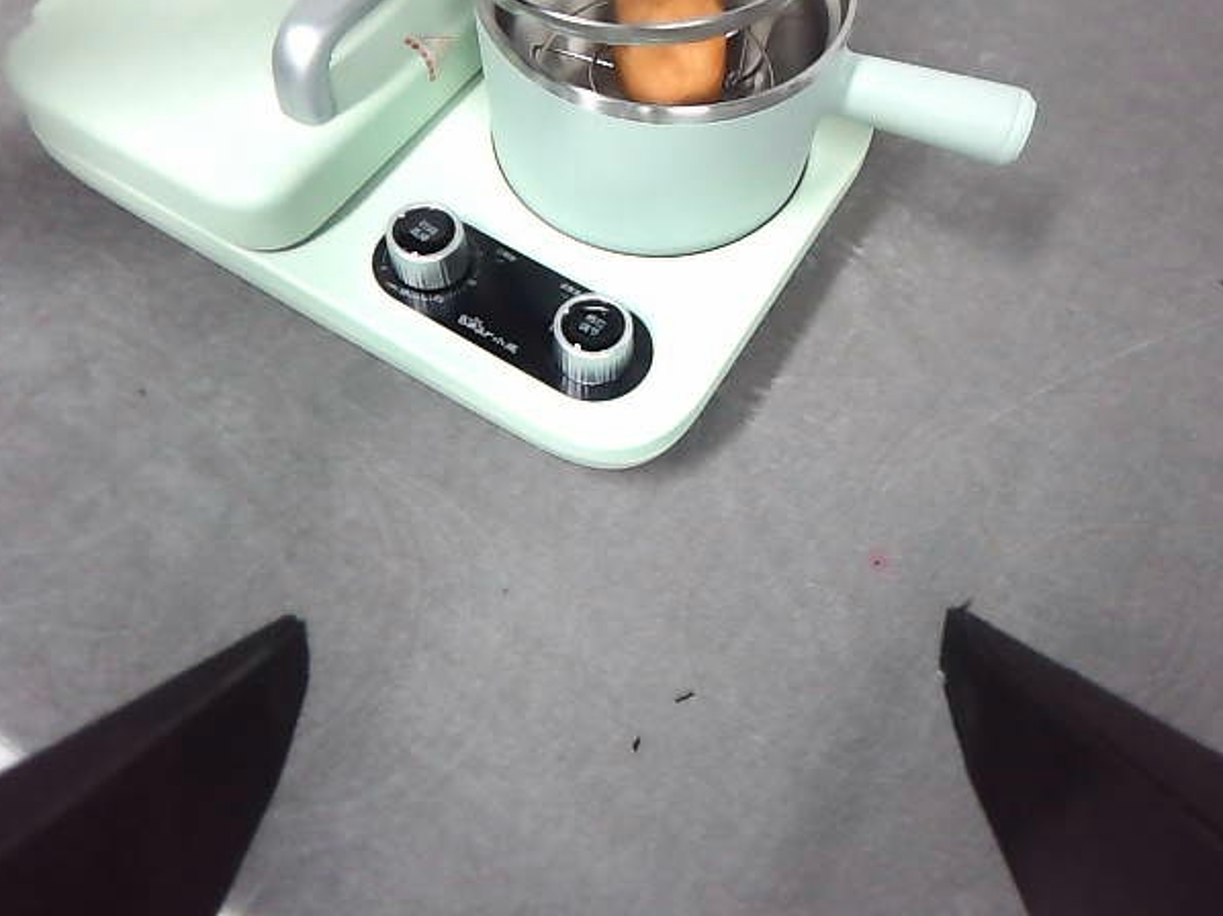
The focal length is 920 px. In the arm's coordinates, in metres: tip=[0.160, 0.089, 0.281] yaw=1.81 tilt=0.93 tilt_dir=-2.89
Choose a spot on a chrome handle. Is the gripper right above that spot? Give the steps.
Chrome handle: pixel (318, 21)
Where the gripper would land: (627, 873)
Gap right in the image ≈ -0.128 m
Gap up in the image ≈ 0.294 m
Image right, in the arm's axes = (cos(yaw), sin(yaw)) = (cos(1.81), sin(1.81)) = (-0.237, 0.972)
Image up, in the arm's axes = (-sin(yaw), cos(yaw)) = (-0.972, -0.237)
Move = gap right · image right + gap up · image up = -0.128 · (-0.237, 0.972) + 0.294 · (-0.972, -0.237) = (-0.255, -0.194) m
New position = tip + move = (0.160, 0.089) + (-0.255, -0.194) = (-0.095, -0.105) m
Distance to move = √((-0.255)² + (-0.194)²) = 0.320 m
Lined up (within 0.02 m)? 0.320 ≥ 0.02, so no
